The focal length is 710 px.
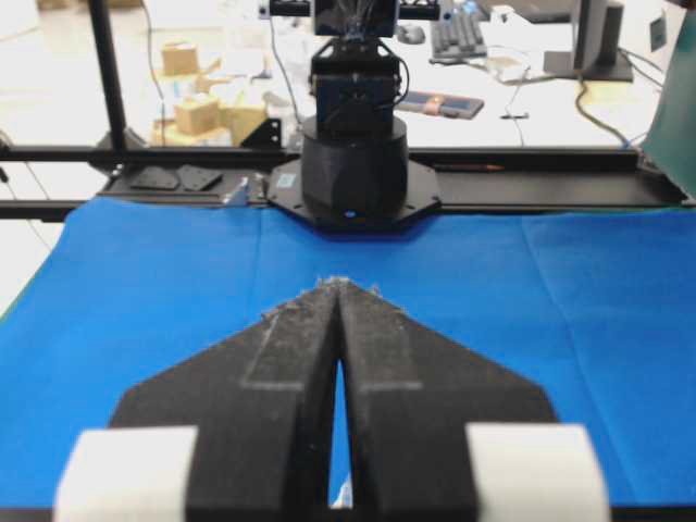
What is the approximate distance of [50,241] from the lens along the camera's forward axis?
2.577 feet

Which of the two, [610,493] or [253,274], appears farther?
[253,274]

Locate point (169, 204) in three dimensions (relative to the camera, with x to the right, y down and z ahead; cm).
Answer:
(-20.4, -7.8, 82.4)

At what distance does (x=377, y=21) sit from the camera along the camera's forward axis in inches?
25.90

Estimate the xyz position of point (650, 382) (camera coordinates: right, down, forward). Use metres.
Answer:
(0.240, 0.086, 0.553)

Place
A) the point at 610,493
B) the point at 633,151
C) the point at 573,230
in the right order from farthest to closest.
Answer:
the point at 633,151
the point at 573,230
the point at 610,493

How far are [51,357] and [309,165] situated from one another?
339mm

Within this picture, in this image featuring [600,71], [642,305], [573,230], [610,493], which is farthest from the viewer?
[600,71]

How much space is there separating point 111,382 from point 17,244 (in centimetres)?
32.0

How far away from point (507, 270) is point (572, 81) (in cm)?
74.0

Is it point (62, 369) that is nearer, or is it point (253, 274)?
point (62, 369)

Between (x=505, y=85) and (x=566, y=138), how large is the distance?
0.294 meters

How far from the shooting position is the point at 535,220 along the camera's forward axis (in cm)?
78.4

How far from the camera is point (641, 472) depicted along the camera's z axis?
47.4 centimetres

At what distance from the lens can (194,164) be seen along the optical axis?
936 millimetres

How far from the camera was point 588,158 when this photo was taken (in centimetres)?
92.0

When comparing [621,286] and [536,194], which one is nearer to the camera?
[621,286]

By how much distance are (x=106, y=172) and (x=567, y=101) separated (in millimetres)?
748

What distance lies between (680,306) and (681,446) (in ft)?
0.615

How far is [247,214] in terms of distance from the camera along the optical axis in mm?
789

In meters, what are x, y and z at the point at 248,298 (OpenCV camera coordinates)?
(-0.088, 0.024, 0.651)

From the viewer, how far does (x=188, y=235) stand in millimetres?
750

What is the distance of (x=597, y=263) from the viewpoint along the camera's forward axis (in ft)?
2.312
